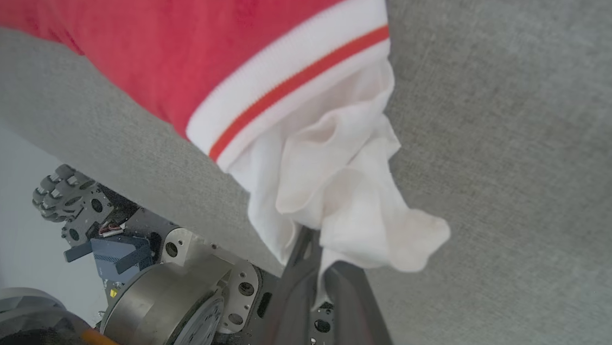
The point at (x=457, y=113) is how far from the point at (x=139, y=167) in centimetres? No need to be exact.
16 cm
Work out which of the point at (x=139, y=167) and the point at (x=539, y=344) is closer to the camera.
the point at (x=539, y=344)
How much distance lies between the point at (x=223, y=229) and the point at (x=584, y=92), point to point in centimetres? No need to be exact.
17 cm
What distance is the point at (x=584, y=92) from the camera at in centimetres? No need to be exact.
8 cm
